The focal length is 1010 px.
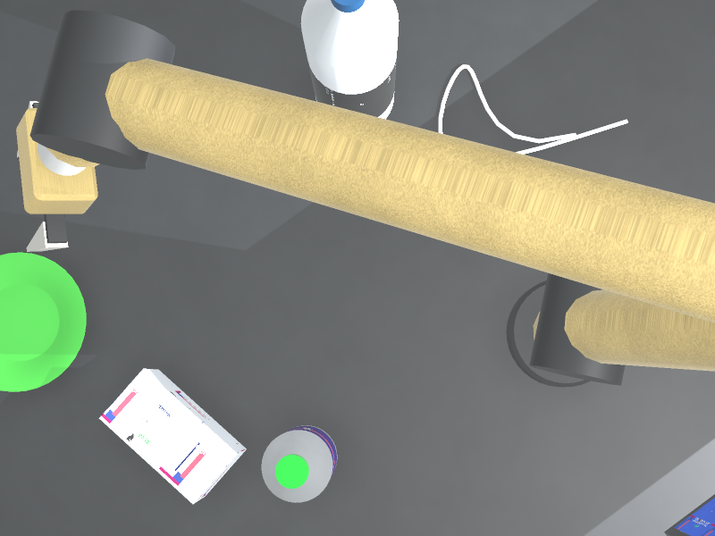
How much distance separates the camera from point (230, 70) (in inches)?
44.99

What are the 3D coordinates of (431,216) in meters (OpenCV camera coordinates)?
(0.046, -0.032, 0.635)

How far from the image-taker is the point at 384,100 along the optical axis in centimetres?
105.0

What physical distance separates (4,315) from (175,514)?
28.8 cm

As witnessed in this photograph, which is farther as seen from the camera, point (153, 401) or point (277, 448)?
point (153, 401)

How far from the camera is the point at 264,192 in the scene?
44.32 inches

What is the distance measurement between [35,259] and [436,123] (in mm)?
468

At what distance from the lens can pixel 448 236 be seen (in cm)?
64.1

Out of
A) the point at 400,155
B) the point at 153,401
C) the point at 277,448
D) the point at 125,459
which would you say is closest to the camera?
the point at 400,155

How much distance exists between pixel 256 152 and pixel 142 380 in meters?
0.425

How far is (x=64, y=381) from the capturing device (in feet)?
3.627

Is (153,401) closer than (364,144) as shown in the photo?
No

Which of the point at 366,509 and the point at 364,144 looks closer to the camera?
the point at 364,144

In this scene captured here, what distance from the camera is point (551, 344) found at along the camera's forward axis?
936 mm

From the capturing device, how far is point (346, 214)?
1.121 metres

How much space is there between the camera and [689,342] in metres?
0.726

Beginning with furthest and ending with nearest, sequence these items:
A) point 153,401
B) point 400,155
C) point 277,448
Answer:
point 153,401
point 277,448
point 400,155

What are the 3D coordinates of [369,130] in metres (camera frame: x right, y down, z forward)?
(0.008, -0.089, 0.656)

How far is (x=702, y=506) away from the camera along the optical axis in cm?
97.9

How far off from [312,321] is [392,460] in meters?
0.174

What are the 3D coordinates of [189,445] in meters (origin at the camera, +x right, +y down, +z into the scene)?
(-0.170, 0.180, 1.021)

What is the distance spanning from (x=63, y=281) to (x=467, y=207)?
0.624m

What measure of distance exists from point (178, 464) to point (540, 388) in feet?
1.290
